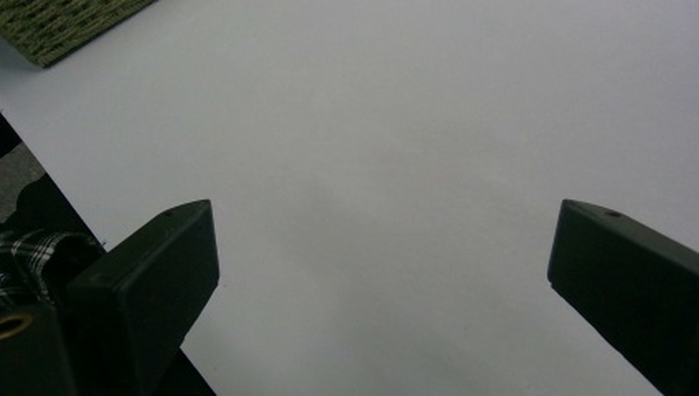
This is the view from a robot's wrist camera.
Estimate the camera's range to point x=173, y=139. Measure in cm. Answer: I'd say 25.6 cm.
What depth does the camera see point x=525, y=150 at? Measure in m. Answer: It's 0.210 m away.
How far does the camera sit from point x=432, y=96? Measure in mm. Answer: The camera is 241 mm from point x=432, y=96.
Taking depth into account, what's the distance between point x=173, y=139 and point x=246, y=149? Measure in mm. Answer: I'd say 59 mm.
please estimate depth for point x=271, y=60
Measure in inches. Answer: Around 11.2 in.
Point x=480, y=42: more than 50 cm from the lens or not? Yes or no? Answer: No
